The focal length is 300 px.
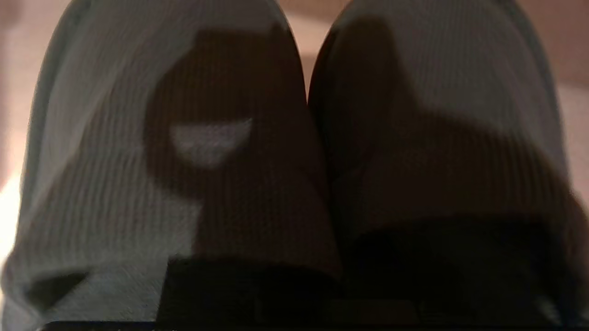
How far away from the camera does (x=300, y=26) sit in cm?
31.5

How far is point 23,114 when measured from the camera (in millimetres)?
325

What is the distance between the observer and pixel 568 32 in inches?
12.59

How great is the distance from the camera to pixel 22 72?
0.32 meters

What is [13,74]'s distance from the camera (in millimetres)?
319

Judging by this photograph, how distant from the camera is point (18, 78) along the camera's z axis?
1.049 feet
